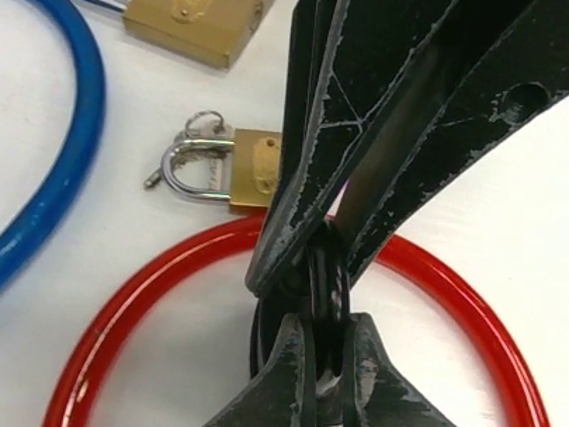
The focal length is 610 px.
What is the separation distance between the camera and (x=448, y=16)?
10.0 cm

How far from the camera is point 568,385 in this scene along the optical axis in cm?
21.7

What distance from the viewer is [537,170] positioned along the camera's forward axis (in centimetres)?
26.7

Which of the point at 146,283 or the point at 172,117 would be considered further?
the point at 172,117

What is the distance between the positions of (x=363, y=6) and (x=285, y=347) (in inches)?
2.47

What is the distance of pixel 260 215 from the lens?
0.24 m

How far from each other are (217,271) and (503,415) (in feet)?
0.39

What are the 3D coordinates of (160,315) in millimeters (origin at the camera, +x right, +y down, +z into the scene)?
(-43, 37, 219)

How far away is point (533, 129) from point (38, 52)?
0.22m

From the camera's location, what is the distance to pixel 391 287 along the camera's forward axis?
0.761 feet

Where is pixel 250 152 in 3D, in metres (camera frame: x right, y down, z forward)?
(-0.013, -0.024, 0.248)

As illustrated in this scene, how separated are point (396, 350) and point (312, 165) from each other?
120 mm

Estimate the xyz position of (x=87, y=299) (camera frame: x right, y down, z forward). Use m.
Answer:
(-0.069, 0.031, 0.221)

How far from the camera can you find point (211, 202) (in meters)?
0.24

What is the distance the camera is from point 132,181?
24.7cm

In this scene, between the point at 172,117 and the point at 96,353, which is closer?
the point at 96,353

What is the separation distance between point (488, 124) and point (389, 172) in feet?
0.07

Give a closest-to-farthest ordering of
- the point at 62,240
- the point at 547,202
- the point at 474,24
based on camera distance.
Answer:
the point at 474,24 < the point at 62,240 < the point at 547,202

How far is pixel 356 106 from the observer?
0.11 m

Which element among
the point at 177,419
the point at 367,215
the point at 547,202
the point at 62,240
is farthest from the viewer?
the point at 547,202

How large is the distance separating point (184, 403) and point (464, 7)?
0.16 m

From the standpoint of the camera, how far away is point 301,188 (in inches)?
4.96

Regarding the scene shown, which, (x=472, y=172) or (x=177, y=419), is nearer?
(x=177, y=419)
